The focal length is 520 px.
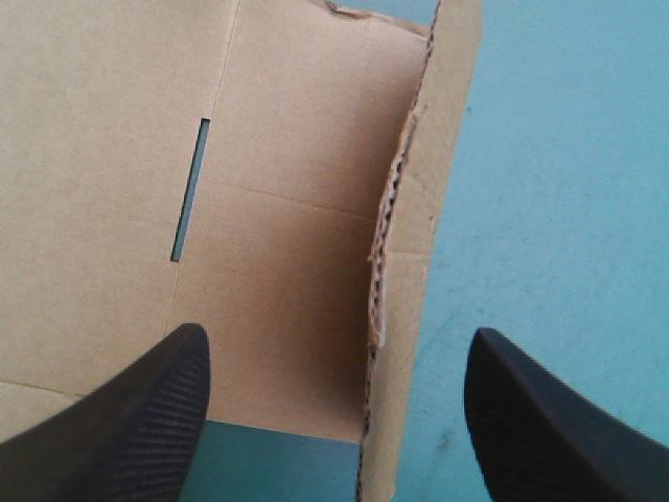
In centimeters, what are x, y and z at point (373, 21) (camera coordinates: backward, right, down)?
(-22.5, 1.7, -8.9)

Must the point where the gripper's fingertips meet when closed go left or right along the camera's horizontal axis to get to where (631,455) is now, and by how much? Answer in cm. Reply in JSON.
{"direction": "right", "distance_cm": 4.0}

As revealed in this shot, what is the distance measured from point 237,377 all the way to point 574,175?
172 mm

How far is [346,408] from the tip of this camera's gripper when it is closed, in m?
0.108

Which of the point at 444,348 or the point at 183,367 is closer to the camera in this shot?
the point at 183,367

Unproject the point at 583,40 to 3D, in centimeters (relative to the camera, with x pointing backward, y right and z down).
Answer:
(-23.4, 11.2, -8.4)

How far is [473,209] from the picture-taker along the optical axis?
0.746 feet

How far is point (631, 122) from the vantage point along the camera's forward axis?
0.236 m

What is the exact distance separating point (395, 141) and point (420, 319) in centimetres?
7.8

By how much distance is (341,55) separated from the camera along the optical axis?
0.732 feet

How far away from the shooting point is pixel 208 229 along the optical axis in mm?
216

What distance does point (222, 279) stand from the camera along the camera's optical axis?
21.6 cm

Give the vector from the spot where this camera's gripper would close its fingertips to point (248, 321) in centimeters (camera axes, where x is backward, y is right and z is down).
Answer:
(-9.5, -3.7, 0.8)

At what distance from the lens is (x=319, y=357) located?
0.722ft

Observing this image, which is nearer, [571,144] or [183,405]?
[183,405]

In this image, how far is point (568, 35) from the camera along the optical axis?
0.234 m

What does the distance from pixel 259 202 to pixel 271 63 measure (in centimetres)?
5.9

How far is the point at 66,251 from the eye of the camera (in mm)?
210

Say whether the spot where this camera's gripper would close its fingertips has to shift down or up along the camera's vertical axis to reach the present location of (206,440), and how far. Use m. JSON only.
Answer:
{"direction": "down", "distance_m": 0.056}

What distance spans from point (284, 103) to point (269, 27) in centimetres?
3.2

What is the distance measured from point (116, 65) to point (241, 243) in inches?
3.50

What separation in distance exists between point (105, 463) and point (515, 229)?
0.197 m

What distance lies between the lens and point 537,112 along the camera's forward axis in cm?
23.1

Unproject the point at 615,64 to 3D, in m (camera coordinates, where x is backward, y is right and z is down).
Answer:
(-0.236, 0.127, -0.073)
